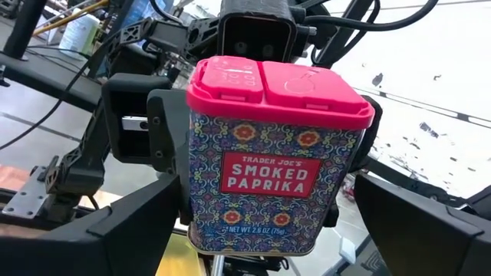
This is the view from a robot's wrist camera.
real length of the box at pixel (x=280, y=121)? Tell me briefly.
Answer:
Around 3.2 in, longest side.
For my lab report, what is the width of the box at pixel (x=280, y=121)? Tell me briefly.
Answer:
Something like 2.2 in.
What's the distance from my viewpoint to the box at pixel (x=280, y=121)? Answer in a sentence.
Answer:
The box at pixel (x=280, y=121) sits about 2.9 in away.
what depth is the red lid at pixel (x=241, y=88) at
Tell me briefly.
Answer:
2.7 in.
